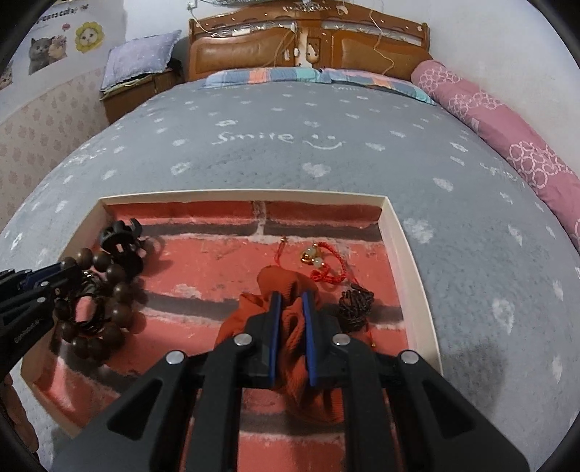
Question: Measure how far the shallow white box seen at (402, 239) and the grey bedspread seen at (253, 162) are from each other.
A) 22.9 centimetres B) 48.2 centimetres
Answer: A

Question: Measure how far the orange fabric scrunchie seen at (285, 283) and the surface at (301, 173) are from each other.
A) 19.7 centimetres B) 10.6 centimetres C) 3.0 centimetres D) 5.7 centimetres
Answer: A

Question: Measure how far the surface at (232, 83) and the surface at (131, 267) are from each other.
A) 112.7 centimetres B) 78.8 centimetres
Answer: A

